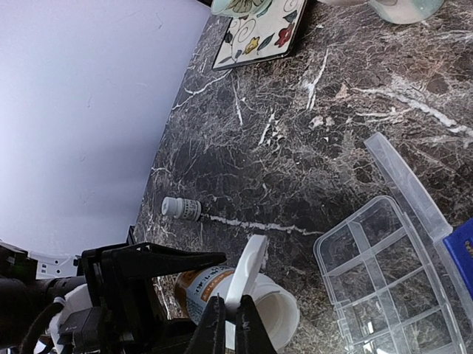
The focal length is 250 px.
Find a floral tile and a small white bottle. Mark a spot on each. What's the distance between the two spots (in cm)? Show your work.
Floral tile: pixel (260, 37), depth: about 32.0 cm
Small white bottle: pixel (185, 209), depth: about 33.6 cm
Difference across the image: about 26.4 cm
Depth difference = 33.6 - 32.0 = 1.6 cm
Straight-line distance = sqrt(difference across the image^2 + depth difference^2) = sqrt(26.4^2 + 1.6^2) = 26.4 cm
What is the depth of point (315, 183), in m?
0.200
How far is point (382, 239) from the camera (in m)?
0.140
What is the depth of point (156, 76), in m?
0.638
